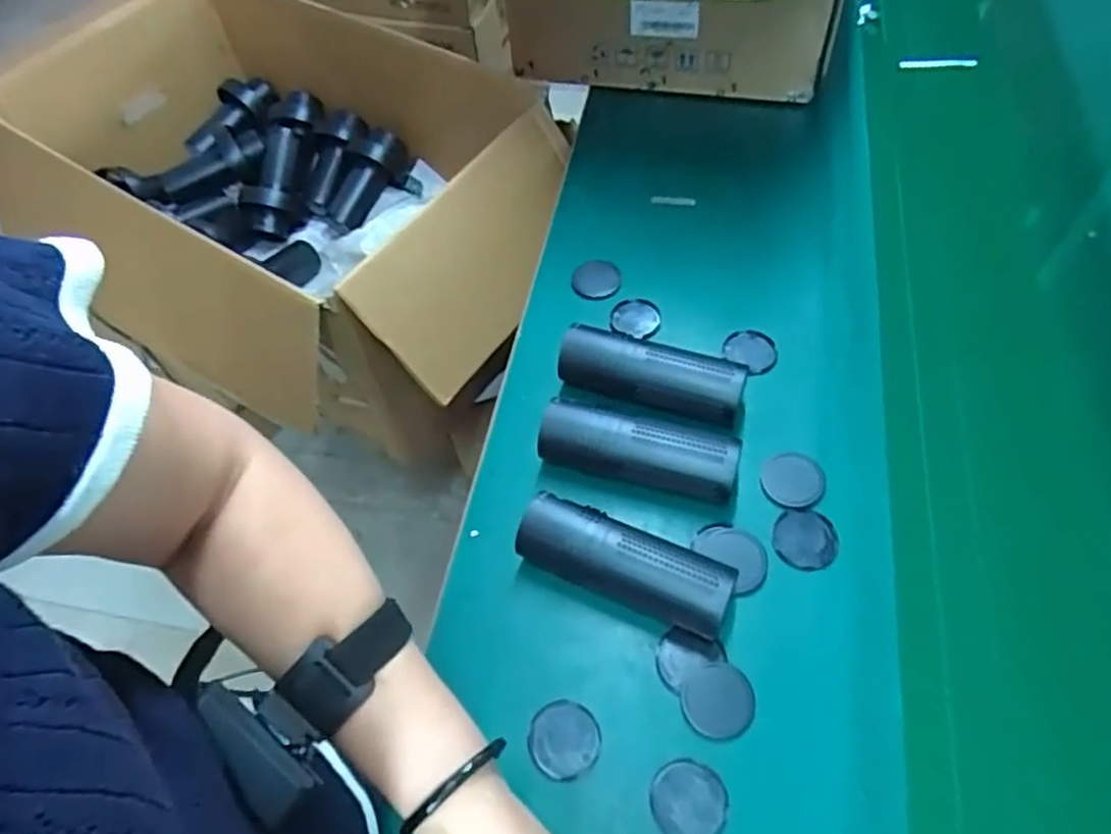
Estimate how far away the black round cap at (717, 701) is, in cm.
49.9
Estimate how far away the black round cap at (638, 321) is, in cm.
70.5
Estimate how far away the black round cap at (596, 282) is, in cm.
73.7
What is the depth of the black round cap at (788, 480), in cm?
59.0
